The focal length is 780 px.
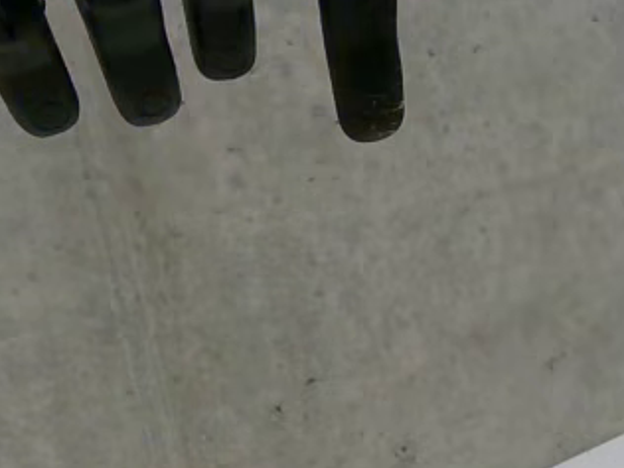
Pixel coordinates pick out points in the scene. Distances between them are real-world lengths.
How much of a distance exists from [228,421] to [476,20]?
1.560 feet

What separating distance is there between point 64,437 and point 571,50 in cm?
65.6

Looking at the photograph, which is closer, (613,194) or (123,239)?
(123,239)

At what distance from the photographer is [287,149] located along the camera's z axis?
27.59 inches

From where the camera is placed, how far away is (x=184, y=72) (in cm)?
66.9

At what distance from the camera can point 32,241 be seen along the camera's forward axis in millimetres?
601

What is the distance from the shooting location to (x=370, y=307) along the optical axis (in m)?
0.719

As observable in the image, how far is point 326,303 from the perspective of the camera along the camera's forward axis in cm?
70.1

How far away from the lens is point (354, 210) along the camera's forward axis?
723 millimetres

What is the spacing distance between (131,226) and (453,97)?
34.9 centimetres

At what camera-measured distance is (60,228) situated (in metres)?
0.611

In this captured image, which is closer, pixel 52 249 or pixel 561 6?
pixel 52 249

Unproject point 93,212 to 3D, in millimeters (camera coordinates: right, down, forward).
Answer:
(-169, -16, 623)

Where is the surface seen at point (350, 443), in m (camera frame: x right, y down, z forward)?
(0.035, 0.192, 0.694)

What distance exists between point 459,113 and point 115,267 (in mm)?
374

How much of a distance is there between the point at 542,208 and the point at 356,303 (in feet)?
0.818

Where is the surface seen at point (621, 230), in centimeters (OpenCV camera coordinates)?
(35.4, -0.5, 87.0)

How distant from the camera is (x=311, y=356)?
68.8 centimetres

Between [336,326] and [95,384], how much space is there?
0.707 ft

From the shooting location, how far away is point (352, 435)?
696 mm
